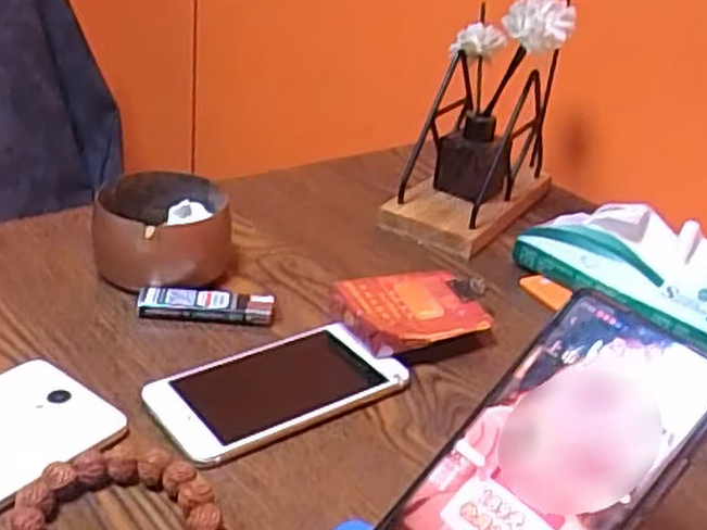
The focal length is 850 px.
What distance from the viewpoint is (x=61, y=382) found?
1.400ft

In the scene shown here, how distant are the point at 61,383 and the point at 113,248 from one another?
0.121 metres

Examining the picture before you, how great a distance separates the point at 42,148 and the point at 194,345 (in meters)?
0.627

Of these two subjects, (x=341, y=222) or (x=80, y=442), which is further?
(x=341, y=222)

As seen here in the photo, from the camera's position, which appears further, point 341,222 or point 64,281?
point 341,222

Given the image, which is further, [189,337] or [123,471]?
[189,337]

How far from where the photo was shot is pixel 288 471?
0.404m

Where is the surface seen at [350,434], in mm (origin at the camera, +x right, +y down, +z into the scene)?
(-2, 87, 436)

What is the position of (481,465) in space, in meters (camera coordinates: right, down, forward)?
(0.051, 0.079, 0.338)

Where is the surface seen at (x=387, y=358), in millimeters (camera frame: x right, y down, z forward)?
(19, 53, 478)

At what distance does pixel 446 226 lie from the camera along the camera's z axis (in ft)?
2.045

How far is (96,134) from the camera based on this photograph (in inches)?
42.81

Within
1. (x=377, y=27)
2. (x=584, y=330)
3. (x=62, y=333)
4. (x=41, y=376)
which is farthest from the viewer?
(x=377, y=27)

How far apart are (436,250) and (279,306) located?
15.0 centimetres

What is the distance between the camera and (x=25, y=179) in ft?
3.279

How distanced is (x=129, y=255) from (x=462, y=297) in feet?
0.686

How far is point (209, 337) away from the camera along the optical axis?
0.500 meters

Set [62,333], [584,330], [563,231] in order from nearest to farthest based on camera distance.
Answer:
[584,330]
[62,333]
[563,231]

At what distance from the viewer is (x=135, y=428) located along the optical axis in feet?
1.372

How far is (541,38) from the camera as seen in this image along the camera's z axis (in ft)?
1.898

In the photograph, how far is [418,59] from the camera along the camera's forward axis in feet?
5.134

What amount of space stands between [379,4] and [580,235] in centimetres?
90.9

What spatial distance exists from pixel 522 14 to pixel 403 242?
0.181 m
